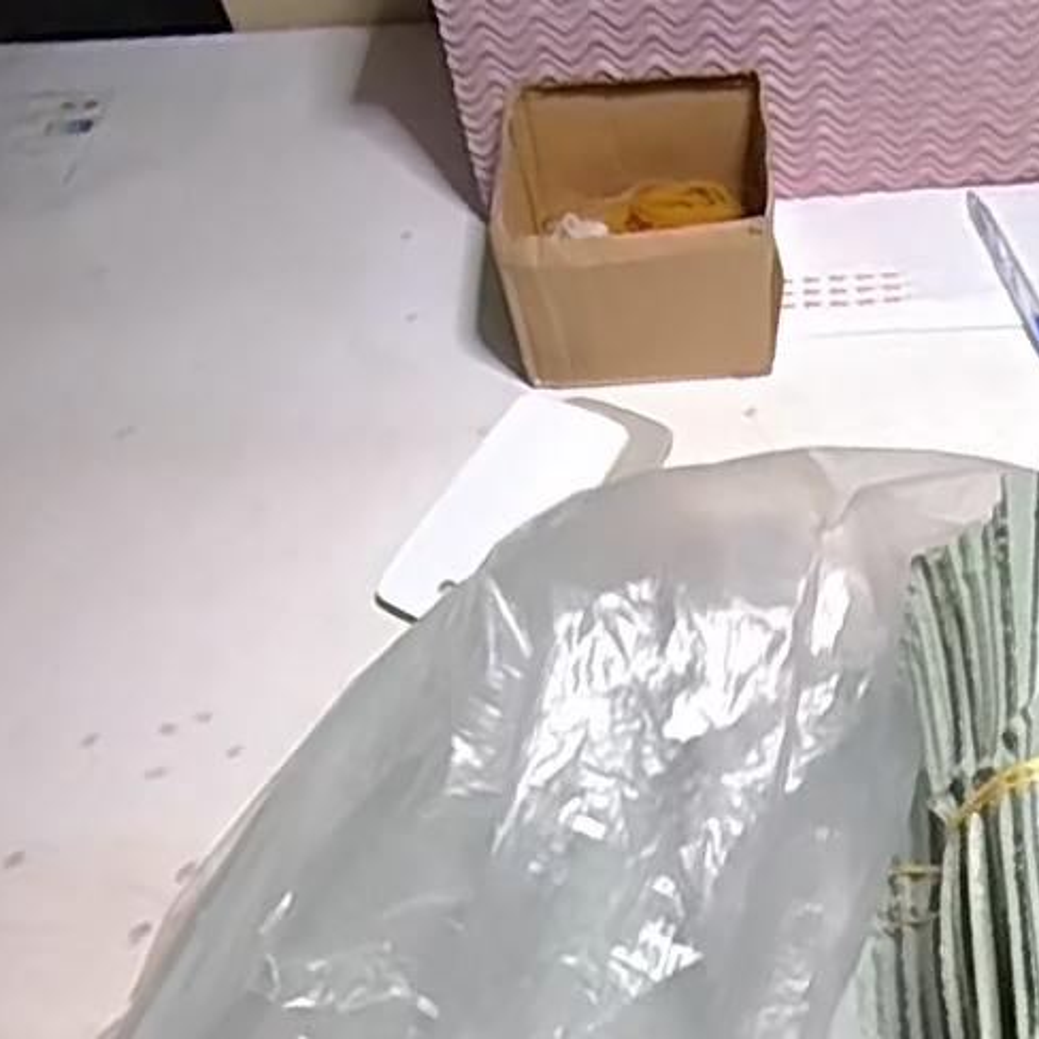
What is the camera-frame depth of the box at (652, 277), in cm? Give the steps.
Edges: (635, 81), (635, 383)
Real size parallel to the image plane ≈ 12.1 cm
Size in the image = 383 - 81 = 302 px
Focal length ≈ 1340 px
Depth = focal length · real size / size in the image = 1340 · 12.1 / 302 = 53.7 cm
